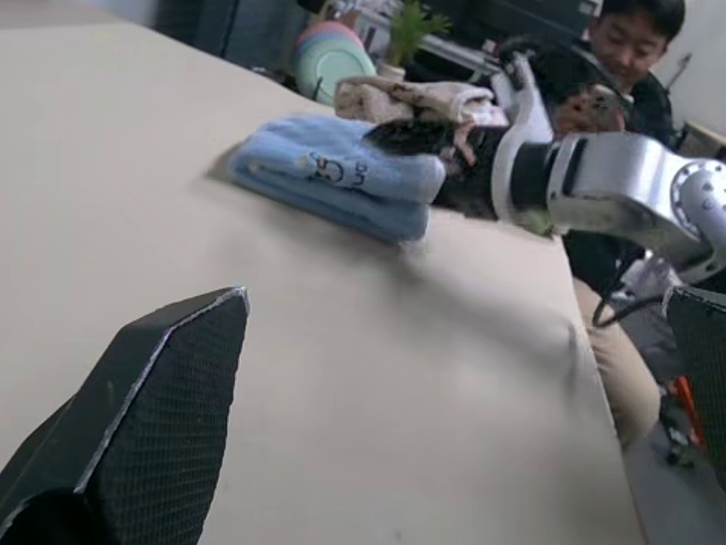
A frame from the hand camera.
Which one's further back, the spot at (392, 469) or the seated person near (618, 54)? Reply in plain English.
Of the spot at (392, 469) and the seated person near (618, 54), the more remote from the camera is the seated person near (618, 54).
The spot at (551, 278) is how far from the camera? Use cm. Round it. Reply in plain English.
Looking through the camera, the spot at (551, 278) is about 54 centimeters away.
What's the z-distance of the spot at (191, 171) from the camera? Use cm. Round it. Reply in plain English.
Seen from the camera, the spot at (191, 171) lies at a depth of 46 centimeters.
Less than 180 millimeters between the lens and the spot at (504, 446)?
no
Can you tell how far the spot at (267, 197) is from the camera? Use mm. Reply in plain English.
From the lens, the spot at (267, 197) is about 469 millimeters away.
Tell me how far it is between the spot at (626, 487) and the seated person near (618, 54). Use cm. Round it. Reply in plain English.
The distance of the spot at (626, 487) from the seated person near (618, 54) is about 115 centimeters.
